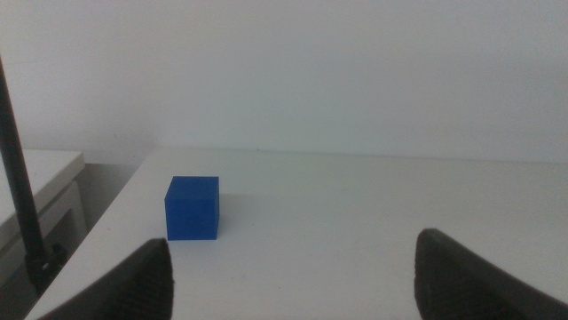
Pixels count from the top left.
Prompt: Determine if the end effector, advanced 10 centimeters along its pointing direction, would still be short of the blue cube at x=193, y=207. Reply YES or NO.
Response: YES

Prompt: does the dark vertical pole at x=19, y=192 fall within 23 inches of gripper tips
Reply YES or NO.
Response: YES

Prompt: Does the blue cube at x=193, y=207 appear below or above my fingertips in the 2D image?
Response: above

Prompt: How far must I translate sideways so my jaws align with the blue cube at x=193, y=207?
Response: 99 millimeters left

